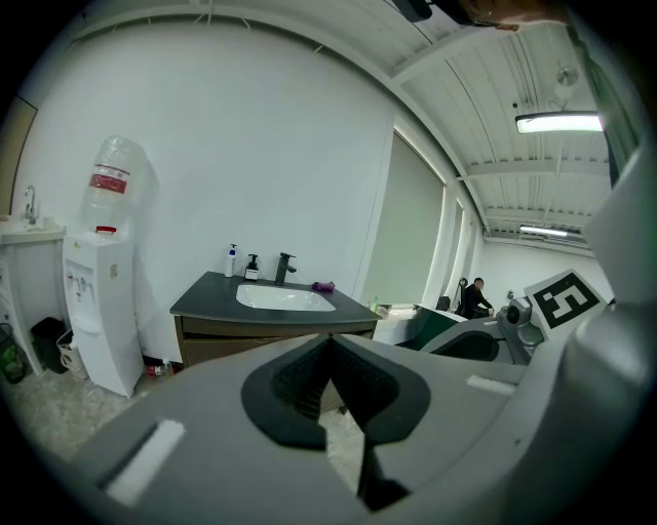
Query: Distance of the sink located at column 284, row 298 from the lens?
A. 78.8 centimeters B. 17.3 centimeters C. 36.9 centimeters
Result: A. 78.8 centimeters
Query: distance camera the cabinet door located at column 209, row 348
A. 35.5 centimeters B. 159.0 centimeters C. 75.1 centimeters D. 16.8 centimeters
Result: A. 35.5 centimeters
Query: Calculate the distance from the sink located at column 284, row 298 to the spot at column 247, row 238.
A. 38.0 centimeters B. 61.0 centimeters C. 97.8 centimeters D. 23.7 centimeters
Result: A. 38.0 centimeters
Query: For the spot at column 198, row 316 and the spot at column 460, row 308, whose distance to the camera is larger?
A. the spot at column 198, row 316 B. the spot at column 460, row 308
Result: B. the spot at column 460, row 308
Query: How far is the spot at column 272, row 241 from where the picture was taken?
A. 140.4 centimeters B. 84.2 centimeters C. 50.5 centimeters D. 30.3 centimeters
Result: B. 84.2 centimeters
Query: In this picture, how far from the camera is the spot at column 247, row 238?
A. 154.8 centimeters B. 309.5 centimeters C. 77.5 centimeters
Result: C. 77.5 centimeters
